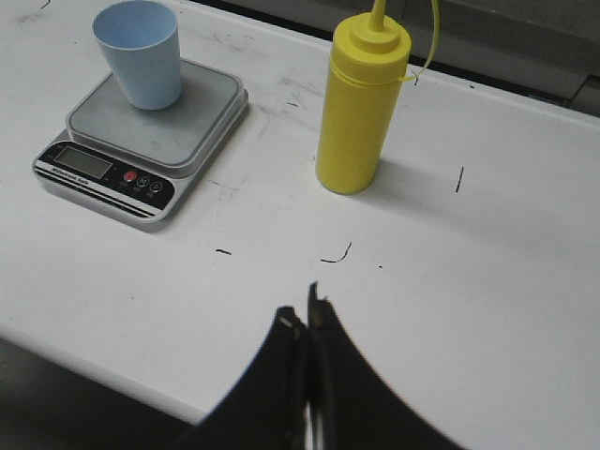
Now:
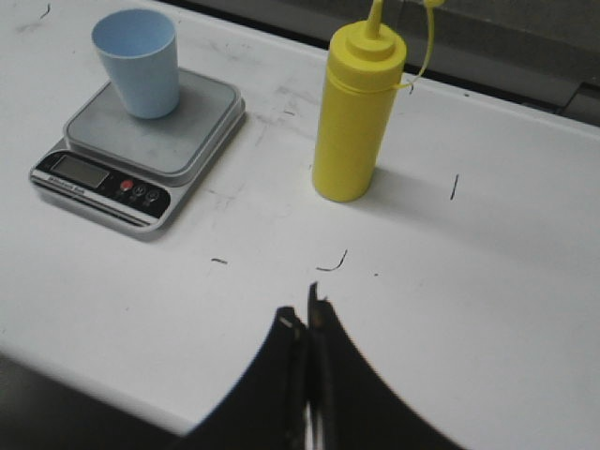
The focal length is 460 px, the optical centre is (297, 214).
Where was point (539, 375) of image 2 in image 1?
[543, 368]
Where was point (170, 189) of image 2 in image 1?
[173, 181]
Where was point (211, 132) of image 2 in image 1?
[214, 124]
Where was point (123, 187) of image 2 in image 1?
[126, 179]
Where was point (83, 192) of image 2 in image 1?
[87, 183]
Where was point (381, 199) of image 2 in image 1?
[385, 191]
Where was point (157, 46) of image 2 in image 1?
[159, 37]
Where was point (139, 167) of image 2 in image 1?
[142, 158]
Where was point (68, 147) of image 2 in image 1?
[71, 138]
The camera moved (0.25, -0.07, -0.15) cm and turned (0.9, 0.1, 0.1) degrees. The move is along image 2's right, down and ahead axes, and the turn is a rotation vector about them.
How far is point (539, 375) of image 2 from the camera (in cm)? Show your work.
Match in image 1: (543, 368)
Lens distortion: small
Corrected for the turn = (543, 368) rotated by (-0.9, -0.1, -0.1) degrees = (544, 375)
Shift in x = 544 - 539 = 5 px, too small to triangulate
Depth ~ 38.7 cm
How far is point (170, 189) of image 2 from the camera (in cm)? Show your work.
Match in image 1: (173, 181)
Lens distortion: small
Corrected for the turn = (173, 181) rotated by (-0.9, -0.1, -0.1) degrees = (172, 188)
Shift in x = 172 - 170 = 2 px, too small to triangulate
Depth ~ 44.9 cm
